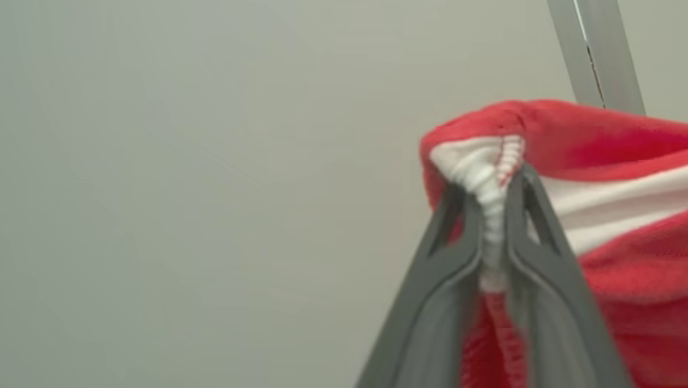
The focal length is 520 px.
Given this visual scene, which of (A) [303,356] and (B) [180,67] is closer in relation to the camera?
(B) [180,67]

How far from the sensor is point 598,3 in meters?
0.450

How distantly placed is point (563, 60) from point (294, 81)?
254 millimetres

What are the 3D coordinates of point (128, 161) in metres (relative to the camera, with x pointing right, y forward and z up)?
(-0.164, 0.447, 0.027)

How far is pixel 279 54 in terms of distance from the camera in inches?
17.39

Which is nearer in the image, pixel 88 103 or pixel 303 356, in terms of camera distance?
pixel 88 103

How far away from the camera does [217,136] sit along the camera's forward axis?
44.9 cm

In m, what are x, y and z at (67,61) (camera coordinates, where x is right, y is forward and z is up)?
(-0.203, 0.430, 0.101)

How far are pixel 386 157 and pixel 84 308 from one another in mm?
266

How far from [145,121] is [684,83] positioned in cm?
51.3

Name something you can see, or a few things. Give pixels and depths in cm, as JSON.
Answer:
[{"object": "pale wall", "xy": [61, 106], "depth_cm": 43.6}]

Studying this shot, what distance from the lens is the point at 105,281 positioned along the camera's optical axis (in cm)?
46.1

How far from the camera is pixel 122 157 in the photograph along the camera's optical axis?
44.6 cm

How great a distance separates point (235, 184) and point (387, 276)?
0.154m

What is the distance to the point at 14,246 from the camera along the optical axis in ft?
1.479

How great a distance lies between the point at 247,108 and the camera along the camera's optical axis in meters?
0.447

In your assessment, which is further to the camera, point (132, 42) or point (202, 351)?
point (202, 351)

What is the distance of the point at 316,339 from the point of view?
0.485 meters
